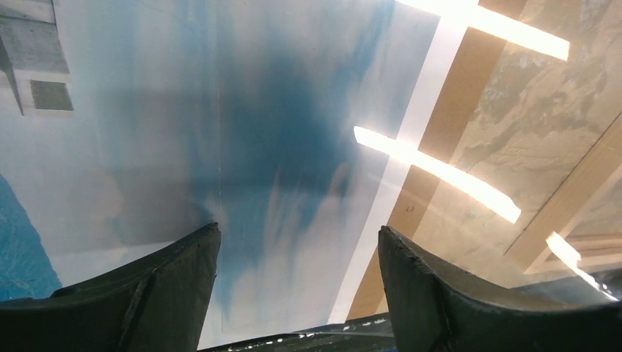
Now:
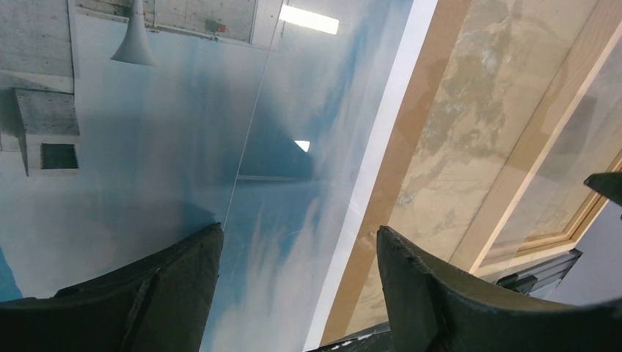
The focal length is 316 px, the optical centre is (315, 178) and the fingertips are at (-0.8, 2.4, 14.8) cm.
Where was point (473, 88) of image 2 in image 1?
[564, 35]
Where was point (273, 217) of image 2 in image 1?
[293, 180]
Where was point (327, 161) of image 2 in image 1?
[357, 121]
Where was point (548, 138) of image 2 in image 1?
out of view
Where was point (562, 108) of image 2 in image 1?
out of view
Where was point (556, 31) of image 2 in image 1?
out of view
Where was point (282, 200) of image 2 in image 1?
[302, 162]
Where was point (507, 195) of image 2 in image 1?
[594, 180]
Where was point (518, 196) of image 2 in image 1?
[610, 183]
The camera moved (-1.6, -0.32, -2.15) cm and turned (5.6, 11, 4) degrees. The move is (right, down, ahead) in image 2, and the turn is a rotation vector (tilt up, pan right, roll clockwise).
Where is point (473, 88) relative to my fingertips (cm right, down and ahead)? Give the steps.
Same point in image 1: (564, 35)
Lens distortion: small
Corrected for the turn = (564, 35) rotated by (-5.6, -11, -4) degrees = (463, 72)
Shift in y = 72 - 88 = -16 px
Pixels from centre = 72 - 178 = -106 px
Depth = (focal length * move down - pixels from centre * move ahead) / shift = (316 * (-0.32) - (-106) * (-2.15)) / (-16) = (-101.12 - 227.9) / (-16) = -329.02 / (-16) = 20.6 cm
Right of the camera ~ 10.4 cm
Down from the camera ~ -6.0 cm
Offset = (right, down, depth) - fingertips = (10.4, -6.0, 20.6) - (-0.8, 2.4, 14.8) = (11.2, -8.4, 5.8) cm
Between the fingers? no
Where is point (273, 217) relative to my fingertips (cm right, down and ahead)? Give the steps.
Same point in image 1: (293, 180)
Lens distortion: small
Corrected for the turn = (293, 180) rotated by (-5.6, -11, -4) degrees = (231, 215)
Shift in x = 231 - 273 = -42 px
Pixels from centre = 231 - 315 = -84 px
Depth = (focal length * move right - pixels from centre * move ahead) / shift = (316 * (-1.6) - (-84) * (-2.15)) / (-42) = (-505.6 - 180.6) / (-42) = -686.2 / (-42) = 16.3 cm
Right of the camera = (x - centre x) * depth / focal length = (273 - 315) * 16.3 / 316 = -2.2 cm
Down from the camera = (y - centre y) * depth / focal length = (217 - 178) * 16.3 / 316 = 2.0 cm
Offset = (right, down, depth) - fingertips = (-2.2, 2.0, 16.3) - (-0.8, 2.4, 14.8) = (-1.4, -0.4, 1.5) cm
Between the fingers? maybe
